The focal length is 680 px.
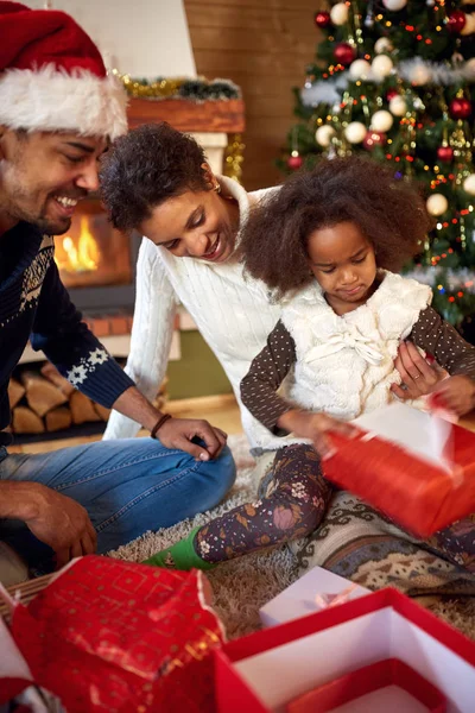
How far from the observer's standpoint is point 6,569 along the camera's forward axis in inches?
50.7

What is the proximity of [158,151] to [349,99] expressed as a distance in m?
1.64

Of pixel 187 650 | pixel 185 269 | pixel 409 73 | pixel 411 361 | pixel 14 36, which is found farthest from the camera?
pixel 409 73

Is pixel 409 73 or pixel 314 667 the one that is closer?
pixel 314 667

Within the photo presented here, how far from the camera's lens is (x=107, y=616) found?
0.86 metres

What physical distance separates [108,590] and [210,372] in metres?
2.20

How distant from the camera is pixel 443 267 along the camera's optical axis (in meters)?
2.60

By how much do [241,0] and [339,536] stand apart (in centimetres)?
308

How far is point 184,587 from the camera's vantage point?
0.88m

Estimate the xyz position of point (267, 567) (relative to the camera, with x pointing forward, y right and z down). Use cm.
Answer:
(147, 7, 46)

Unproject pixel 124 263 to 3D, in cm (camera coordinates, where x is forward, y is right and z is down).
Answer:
(308, -52, -42)

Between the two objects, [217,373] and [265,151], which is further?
[265,151]

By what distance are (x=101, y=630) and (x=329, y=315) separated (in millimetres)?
811

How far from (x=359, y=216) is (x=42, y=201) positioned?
1.96 feet

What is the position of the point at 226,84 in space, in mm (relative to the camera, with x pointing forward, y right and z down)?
(2824, -47, -1133)

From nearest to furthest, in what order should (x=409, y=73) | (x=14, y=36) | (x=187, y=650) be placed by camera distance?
(x=187, y=650), (x=14, y=36), (x=409, y=73)

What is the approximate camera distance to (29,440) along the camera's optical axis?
2.75m

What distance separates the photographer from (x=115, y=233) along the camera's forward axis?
9.96 feet

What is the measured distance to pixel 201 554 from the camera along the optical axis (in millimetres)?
1336

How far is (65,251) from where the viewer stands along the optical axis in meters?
3.00

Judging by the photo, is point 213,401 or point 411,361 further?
point 213,401

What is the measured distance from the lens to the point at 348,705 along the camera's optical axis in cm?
87

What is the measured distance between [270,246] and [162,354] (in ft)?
1.85
